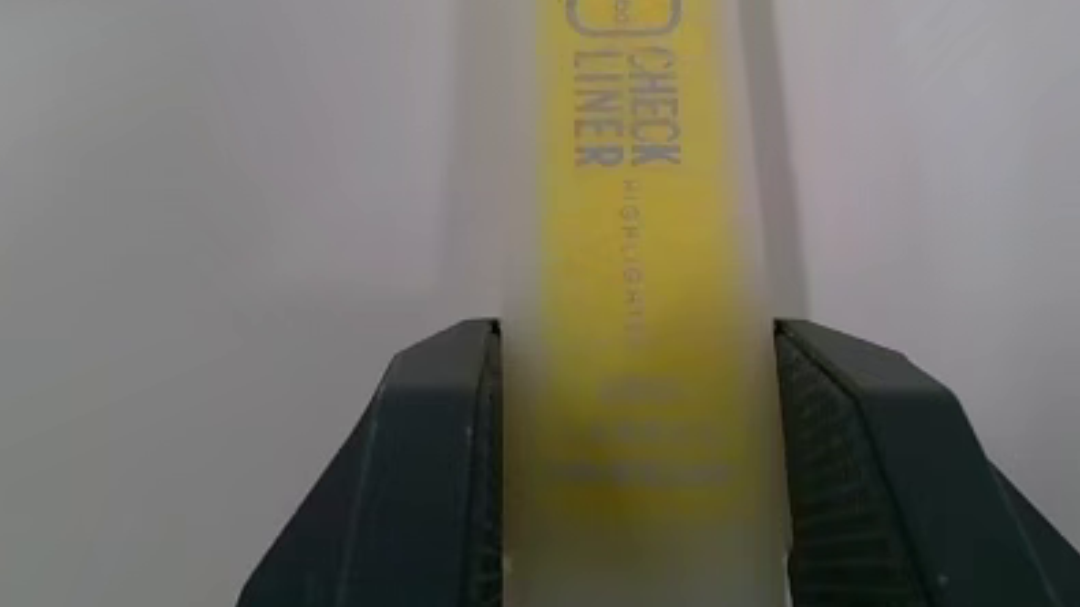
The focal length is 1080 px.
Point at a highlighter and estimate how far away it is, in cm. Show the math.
Pixel: (635, 329)
Edge pixels: (510, 162), (750, 158)
Span in the image = √((750 − 510)² + (162 − 158)²) = 240 px
Physical span ≈ 2.2 cm
Distance = focal length × physical span / span in the image = 1080 × 2.2 / 240 = 9.9 cm
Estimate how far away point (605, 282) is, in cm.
9.2
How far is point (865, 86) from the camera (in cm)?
12.3
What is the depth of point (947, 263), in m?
0.112
